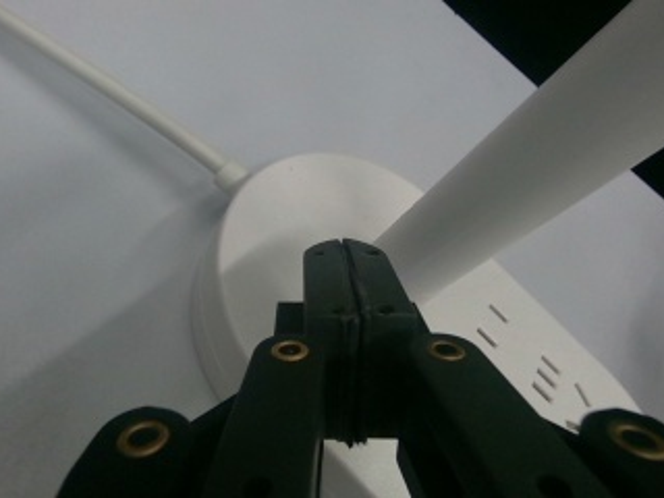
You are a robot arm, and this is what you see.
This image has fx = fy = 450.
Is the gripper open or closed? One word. Closed
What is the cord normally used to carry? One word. Electricity
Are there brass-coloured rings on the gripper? Yes, there are brass-coloured rings on its dark parts.
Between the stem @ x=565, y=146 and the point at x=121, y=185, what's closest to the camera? the stem @ x=565, y=146
